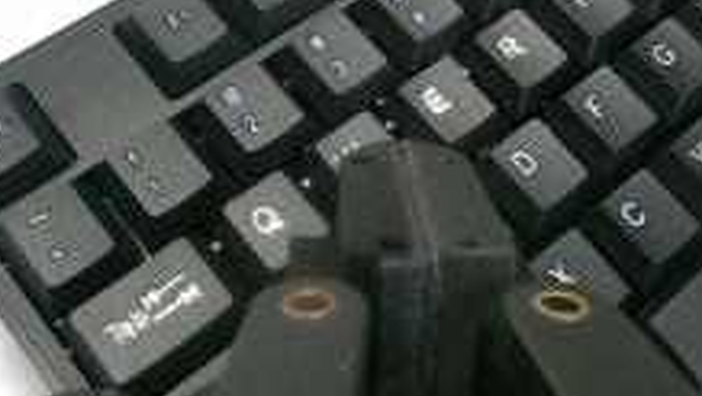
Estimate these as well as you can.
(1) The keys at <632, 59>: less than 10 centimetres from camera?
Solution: Nope
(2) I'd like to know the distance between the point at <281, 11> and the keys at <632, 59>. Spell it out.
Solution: Seven centimetres
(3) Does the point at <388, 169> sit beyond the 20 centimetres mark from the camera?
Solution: Nope
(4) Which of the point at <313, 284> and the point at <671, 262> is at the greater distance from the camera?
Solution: The point at <671, 262>
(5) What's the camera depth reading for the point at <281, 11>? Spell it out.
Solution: Thirteen centimetres
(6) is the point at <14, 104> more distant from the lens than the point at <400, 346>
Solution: Yep
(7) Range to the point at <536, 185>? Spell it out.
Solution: Twelve centimetres
